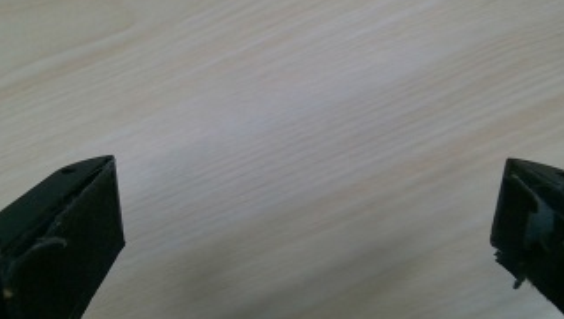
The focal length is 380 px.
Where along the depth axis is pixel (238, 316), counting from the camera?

about 4.6 in

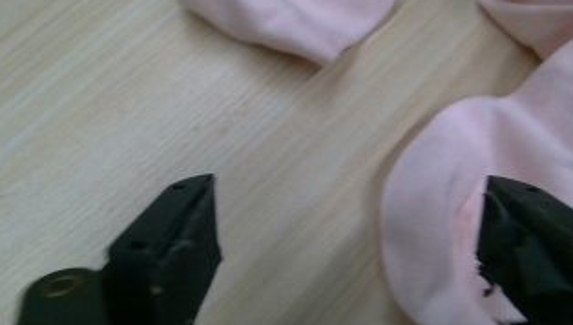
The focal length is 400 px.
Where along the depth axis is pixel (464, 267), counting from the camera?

about 5.1 in

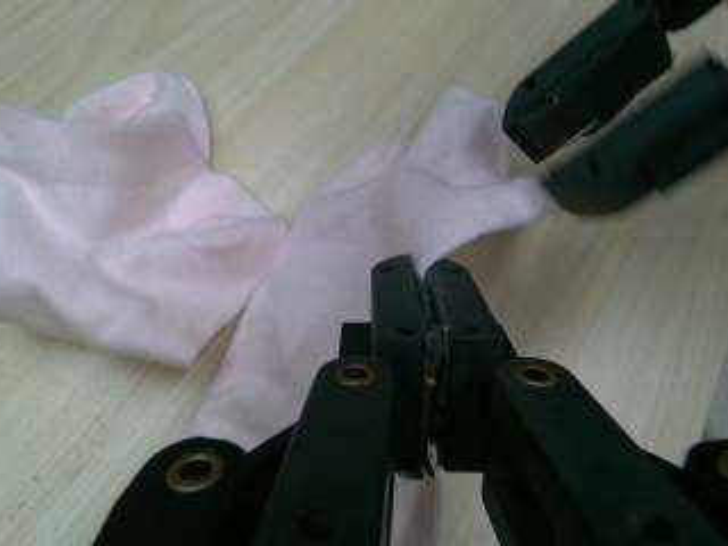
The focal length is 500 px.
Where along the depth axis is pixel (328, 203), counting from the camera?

about 6.7 in

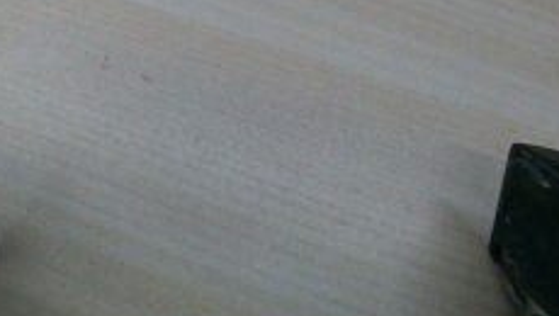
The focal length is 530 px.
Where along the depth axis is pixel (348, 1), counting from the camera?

about 5.2 in

